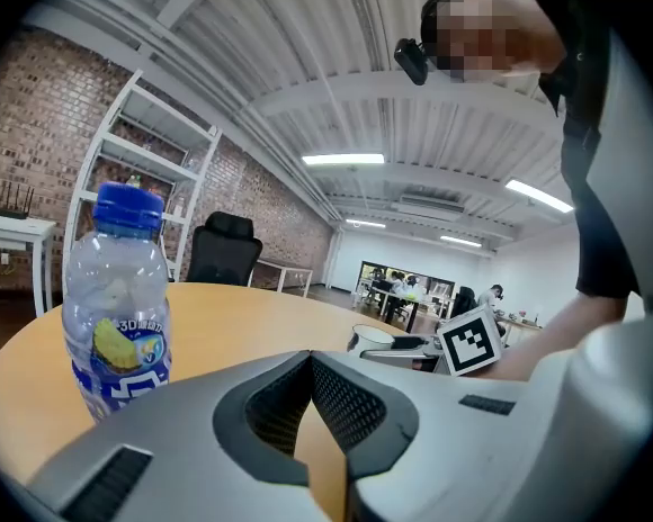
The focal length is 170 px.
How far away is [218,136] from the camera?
4.028 feet

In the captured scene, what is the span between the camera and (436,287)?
4.83 m

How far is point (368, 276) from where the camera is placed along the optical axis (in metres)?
5.19

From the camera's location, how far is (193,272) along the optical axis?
921 mm

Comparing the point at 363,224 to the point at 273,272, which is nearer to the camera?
the point at 273,272

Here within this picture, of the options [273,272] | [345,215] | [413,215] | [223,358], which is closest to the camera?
[223,358]

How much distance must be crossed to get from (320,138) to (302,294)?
3292 mm

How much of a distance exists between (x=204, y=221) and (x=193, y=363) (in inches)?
88.84

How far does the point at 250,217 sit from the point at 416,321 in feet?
14.56

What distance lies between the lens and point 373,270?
5.18 m

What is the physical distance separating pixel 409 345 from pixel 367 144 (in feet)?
9.64

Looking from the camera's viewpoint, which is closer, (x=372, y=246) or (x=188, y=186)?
(x=188, y=186)

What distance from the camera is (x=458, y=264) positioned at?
14.924 ft

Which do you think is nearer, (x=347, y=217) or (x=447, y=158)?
(x=447, y=158)

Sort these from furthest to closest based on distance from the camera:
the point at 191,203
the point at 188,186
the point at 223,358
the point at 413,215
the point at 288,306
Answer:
the point at 413,215 → the point at 188,186 → the point at 191,203 → the point at 288,306 → the point at 223,358

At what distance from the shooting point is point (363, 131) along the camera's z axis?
6.934 ft

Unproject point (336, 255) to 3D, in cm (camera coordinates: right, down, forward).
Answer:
(30.8, -16.3, 548.5)

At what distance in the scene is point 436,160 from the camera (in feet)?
7.43

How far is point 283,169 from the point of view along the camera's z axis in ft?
9.93

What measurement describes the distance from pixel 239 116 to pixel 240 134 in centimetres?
38.9

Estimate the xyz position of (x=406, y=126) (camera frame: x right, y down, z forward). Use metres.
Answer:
(1.080, -1.747, 1.812)

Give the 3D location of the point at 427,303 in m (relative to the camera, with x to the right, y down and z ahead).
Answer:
(1.355, 0.560, 2.113)

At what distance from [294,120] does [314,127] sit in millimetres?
321
